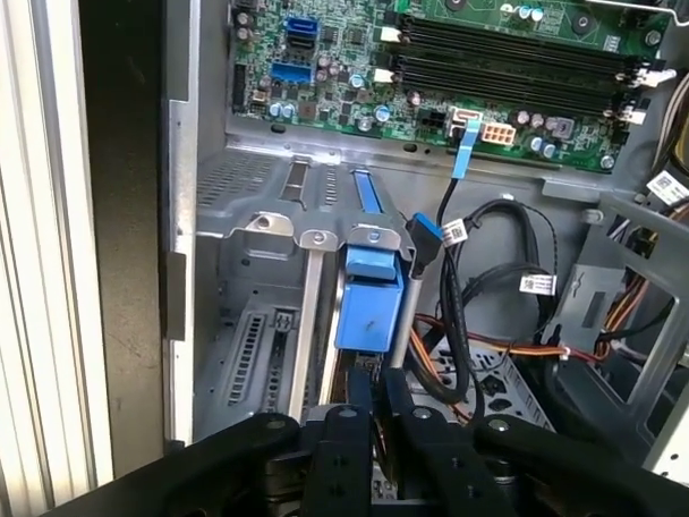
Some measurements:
**Which has the lower depth value, the surface at x=290, y=117 or the surface at x=68, y=262?
[A] the surface at x=290, y=117
[B] the surface at x=68, y=262**
[A] the surface at x=290, y=117

**What's the z-distance of the surface at x=315, y=322 from the camera?
[A] 3.7 centimeters
[B] 10.1 centimeters
[C] 16.8 centimeters
[D] 6.1 centimeters**
[C] 16.8 centimeters

**So how far is the surface at x=509, y=450 from the surface at x=68, y=262?
[A] 21.0 centimeters
[B] 32.5 centimeters
[C] 50.1 centimeters**
[B] 32.5 centimeters

**In terms of distance from the camera, does the surface at x=509, y=450 exceed the surface at x=588, y=28?
[A] No
[B] Yes**
[A] No

**depth of the surface at x=366, y=40
[A] 14.2 centimeters
[B] 4.4 centimeters
[C] 25.4 centimeters
[D] 7.9 centimeters**
[C] 25.4 centimeters

**Estimate the distance between the camera and the surface at x=272, y=113.
[A] 5.7 centimeters
[B] 57.1 centimeters
[C] 26.5 centimeters
[D] 12.3 centimeters**
[C] 26.5 centimeters

**Based on this photo, what's the distance between the surface at x=315, y=322 and the surface at x=366, y=40?
[A] 10.0 centimeters
[B] 3.3 centimeters
[C] 17.4 centimeters
[D] 5.7 centimeters**
[C] 17.4 centimeters

**How far would I have to move to get from the surface at x=290, y=117 to the surface at x=272, y=113 in a straight line?
[A] 1.1 centimeters
[B] 2.1 centimeters**
[A] 1.1 centimeters

